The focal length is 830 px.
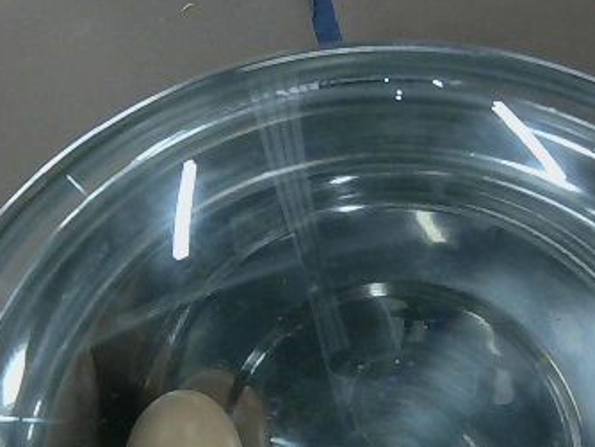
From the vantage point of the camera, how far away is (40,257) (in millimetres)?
212

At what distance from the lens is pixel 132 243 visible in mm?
227

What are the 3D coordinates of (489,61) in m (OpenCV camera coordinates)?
(0.046, -0.039, 0.204)

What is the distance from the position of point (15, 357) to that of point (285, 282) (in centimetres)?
9.5

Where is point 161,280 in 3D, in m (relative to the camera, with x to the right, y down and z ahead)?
(-0.041, 0.017, 0.251)

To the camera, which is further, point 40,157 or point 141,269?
point 40,157

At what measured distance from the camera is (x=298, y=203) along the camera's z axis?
0.247 meters

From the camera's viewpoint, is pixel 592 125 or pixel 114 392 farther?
pixel 114 392

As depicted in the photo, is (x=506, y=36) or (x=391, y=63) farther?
(x=506, y=36)

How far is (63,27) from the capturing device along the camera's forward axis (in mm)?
367

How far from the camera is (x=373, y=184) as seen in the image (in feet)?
0.794

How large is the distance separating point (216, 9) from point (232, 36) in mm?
13

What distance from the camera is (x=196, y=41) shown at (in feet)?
1.171

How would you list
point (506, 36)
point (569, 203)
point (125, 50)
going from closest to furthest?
point (569, 203)
point (506, 36)
point (125, 50)

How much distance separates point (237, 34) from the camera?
354mm

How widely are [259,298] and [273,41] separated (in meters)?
0.123

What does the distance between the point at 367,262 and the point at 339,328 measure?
31mm

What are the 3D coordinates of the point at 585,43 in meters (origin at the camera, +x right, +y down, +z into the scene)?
(0.113, -0.070, 0.330)

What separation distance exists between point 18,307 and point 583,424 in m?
0.186

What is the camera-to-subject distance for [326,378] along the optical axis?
296 mm

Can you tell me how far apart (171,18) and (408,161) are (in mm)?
168

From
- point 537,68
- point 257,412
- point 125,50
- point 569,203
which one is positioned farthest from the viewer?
point 125,50

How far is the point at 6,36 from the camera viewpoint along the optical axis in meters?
0.372
